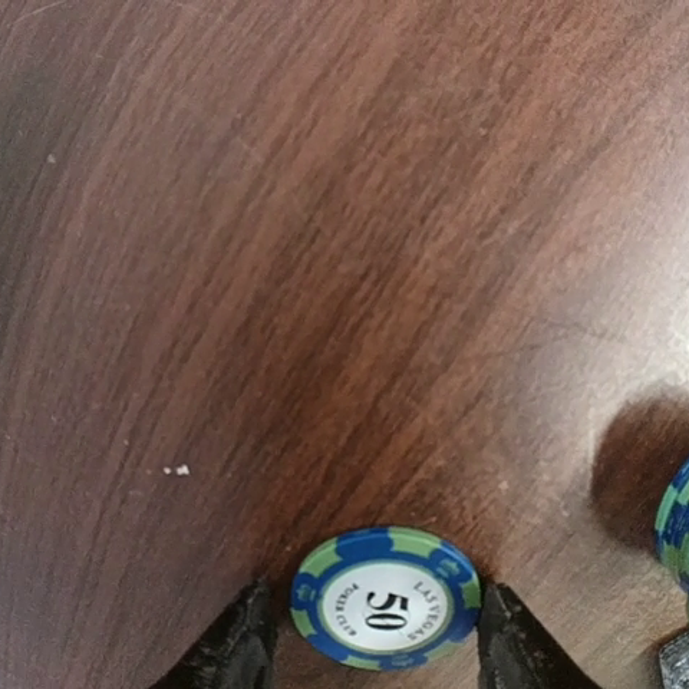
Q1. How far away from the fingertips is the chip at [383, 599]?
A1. 7 mm

